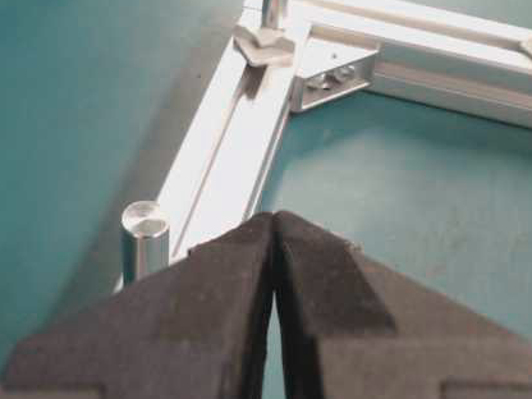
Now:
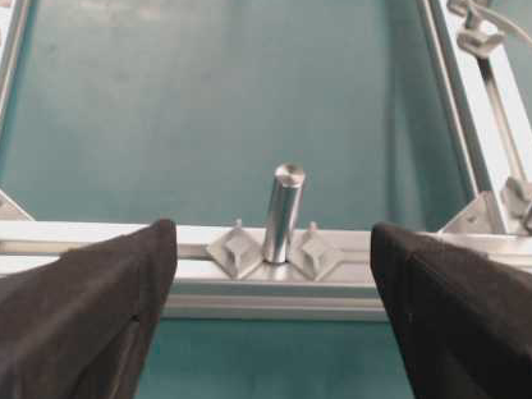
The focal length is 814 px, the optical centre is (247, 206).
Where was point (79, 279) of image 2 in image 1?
on the gripper
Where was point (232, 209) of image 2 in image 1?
out of view
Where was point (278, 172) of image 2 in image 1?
out of view
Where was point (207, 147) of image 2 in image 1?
out of view
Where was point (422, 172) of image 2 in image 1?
out of view
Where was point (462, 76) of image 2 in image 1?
out of view
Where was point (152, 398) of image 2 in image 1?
out of view
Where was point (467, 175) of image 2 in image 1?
out of view
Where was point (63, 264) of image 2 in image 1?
on the gripper
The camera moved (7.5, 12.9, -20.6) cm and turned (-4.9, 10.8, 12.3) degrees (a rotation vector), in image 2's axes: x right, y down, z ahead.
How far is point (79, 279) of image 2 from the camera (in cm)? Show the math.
In image 1: it moves with the camera, so can't triangulate
Depth by eye ≈ 11.8 cm
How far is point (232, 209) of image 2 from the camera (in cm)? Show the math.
In image 1: out of view, so can't triangulate
Depth by eye ≈ 40.7 cm
